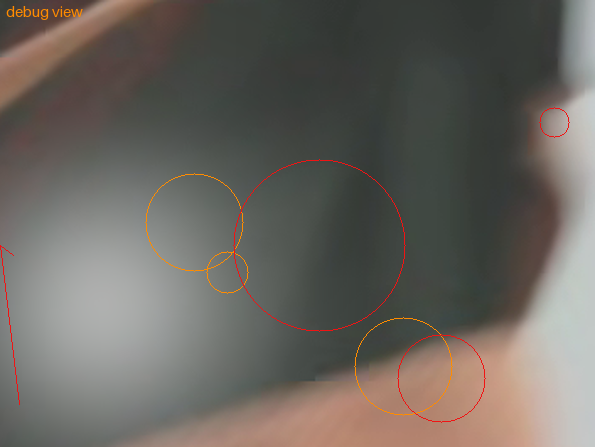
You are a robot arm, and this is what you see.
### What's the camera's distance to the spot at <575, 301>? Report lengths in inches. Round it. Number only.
23

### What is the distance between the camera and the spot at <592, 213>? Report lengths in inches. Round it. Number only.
24

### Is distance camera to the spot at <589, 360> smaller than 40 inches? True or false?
True.

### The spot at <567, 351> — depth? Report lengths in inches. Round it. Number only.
23

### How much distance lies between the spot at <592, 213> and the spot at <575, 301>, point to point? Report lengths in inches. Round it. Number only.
2

